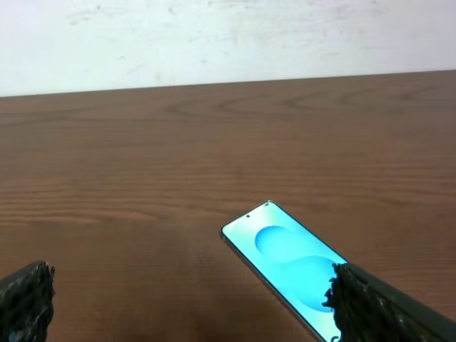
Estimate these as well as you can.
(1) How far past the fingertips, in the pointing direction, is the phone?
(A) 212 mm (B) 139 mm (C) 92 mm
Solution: B
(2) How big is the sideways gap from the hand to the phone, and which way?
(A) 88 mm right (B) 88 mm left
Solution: A
